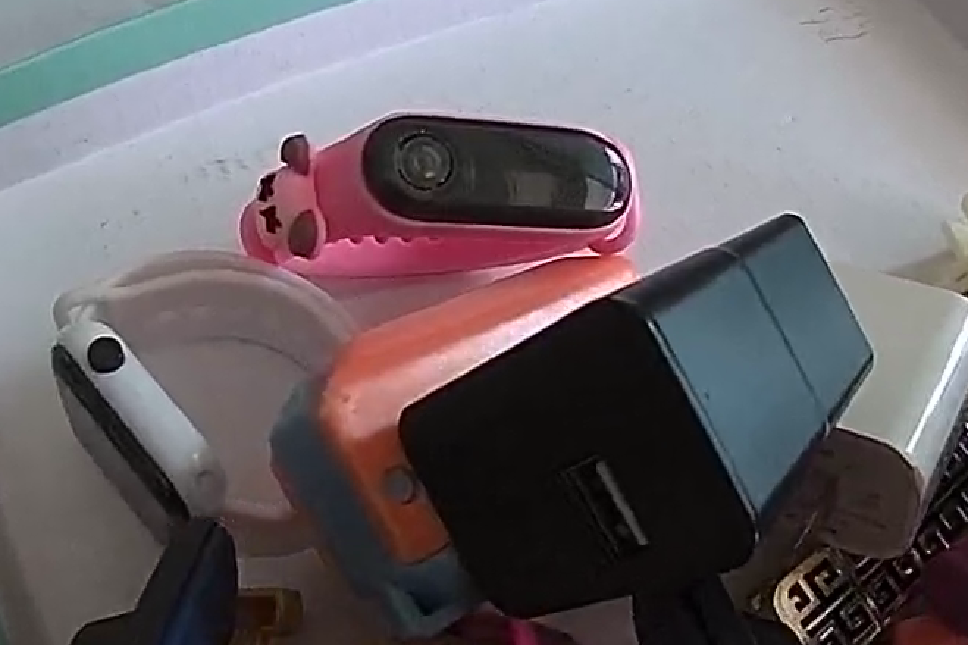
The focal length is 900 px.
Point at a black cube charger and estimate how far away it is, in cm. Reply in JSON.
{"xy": [623, 450], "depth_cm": 9.0}
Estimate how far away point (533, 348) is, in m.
0.09
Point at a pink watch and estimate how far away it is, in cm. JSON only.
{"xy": [412, 191], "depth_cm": 13.2}
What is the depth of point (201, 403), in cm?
16.2
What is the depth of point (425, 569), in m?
0.11
